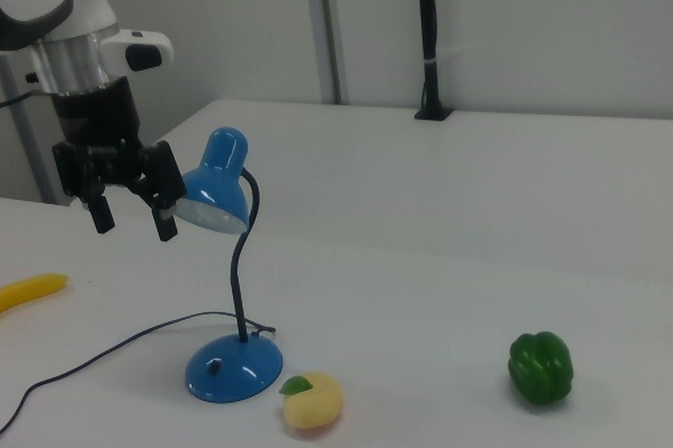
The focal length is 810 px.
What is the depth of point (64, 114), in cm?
77.8
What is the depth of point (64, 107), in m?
0.771
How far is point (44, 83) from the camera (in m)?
0.760
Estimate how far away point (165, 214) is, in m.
0.827
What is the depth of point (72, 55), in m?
0.738
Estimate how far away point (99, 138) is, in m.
0.782
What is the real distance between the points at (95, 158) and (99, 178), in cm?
2.3
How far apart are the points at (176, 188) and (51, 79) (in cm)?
15.4
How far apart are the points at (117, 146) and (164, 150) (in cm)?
4.7
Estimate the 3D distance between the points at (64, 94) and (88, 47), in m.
0.058
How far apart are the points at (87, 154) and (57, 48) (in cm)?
12.6
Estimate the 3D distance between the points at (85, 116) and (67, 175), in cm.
11.3
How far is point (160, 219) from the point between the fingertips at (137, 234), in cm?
5.6
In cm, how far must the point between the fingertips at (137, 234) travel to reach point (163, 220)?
5.7
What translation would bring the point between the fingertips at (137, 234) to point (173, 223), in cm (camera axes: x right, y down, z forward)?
4.6, -0.9, -3.5
